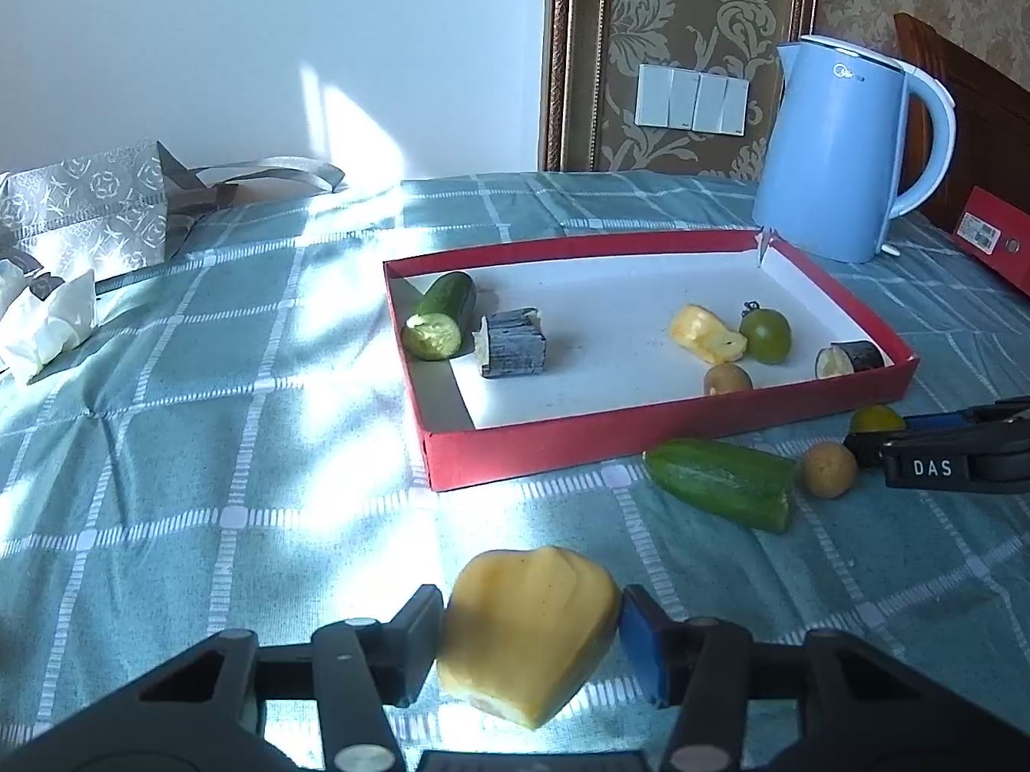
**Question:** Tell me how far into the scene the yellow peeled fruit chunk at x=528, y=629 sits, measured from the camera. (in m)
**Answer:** 0.134

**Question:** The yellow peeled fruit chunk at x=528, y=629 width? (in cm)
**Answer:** 4.1

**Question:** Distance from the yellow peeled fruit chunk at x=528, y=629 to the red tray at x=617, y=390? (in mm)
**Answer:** 204

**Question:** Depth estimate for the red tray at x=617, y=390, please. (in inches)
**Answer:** 12.4

